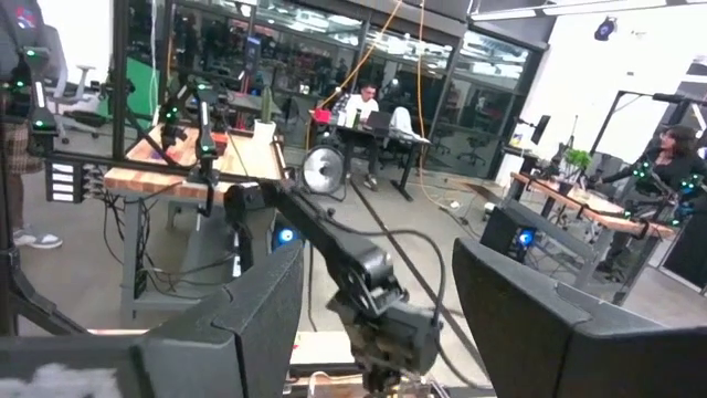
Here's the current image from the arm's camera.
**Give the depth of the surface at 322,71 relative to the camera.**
4.82 m.

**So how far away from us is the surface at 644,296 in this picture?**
3.88 m.

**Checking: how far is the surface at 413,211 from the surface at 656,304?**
2.77 m.

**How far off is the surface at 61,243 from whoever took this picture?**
2.33 m.

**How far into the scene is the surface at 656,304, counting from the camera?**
3.76 m.

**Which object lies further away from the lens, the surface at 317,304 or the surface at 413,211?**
The surface at 413,211.

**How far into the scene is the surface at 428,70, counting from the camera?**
5.03 m.

